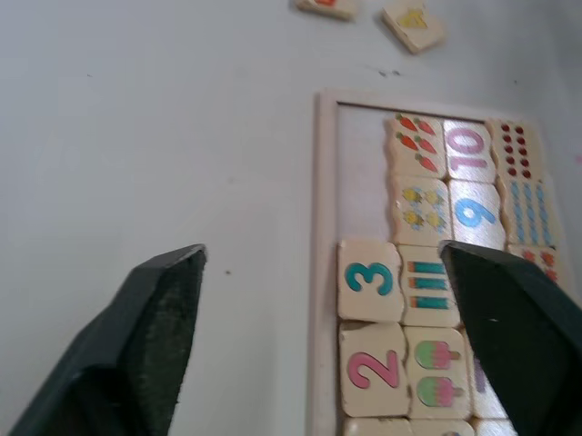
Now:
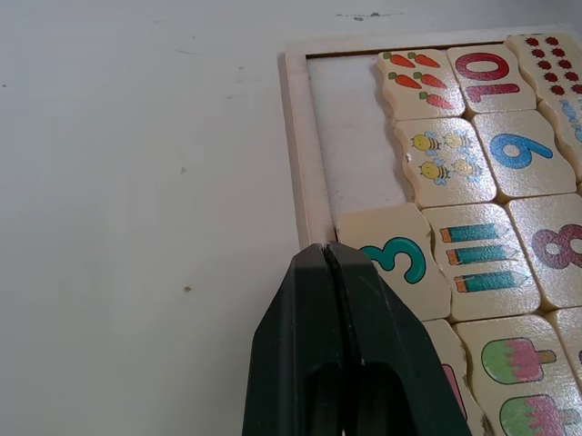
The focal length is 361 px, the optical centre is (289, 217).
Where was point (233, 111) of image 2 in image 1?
[275, 138]
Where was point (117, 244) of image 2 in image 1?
[180, 230]
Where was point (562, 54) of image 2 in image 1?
[523, 142]
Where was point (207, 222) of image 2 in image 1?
[248, 225]
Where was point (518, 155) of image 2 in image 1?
[472, 217]
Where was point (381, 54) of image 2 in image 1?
[394, 115]
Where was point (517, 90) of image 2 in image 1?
[485, 165]
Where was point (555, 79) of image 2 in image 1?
[512, 162]
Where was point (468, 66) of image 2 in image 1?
[455, 139]
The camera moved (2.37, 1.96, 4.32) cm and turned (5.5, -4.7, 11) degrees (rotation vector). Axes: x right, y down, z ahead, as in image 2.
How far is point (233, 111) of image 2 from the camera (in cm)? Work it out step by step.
Same point in image 1: (275, 138)
Lens distortion: small
Without the rotation = (275, 138) rotated by (-5.5, 4.7, -11) degrees = (293, 175)
Disparity in y = 175 - 111 = 64 px
Pixels from centre = 175 - 217 = -42 px
Depth = (focal length · move down - pixels from centre · move ahead) / disparity = (361 · 1.96 - (-42) · 4.32) / 64 = (707.56 - (-181.44)) / 64 = 889 / 64 = 13.9 cm
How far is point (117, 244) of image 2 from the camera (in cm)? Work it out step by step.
Same point in image 1: (180, 230)
Lens distortion: small
Without the rotation = (180, 230) rotated by (-5.5, 4.7, -11) degrees = (218, 282)
Disparity in x = 218 - 117 = 101 px
Pixels from centre = 218 - 289 = -71 px
Depth = (focal length · move right - pixels from centre · move ahead) / disparity = (361 · 2.37 - (-71) · 4.32) / 101 = (855.57 - (-306.72)) / 101 = 1162.29 / 101 = 11.5 cm
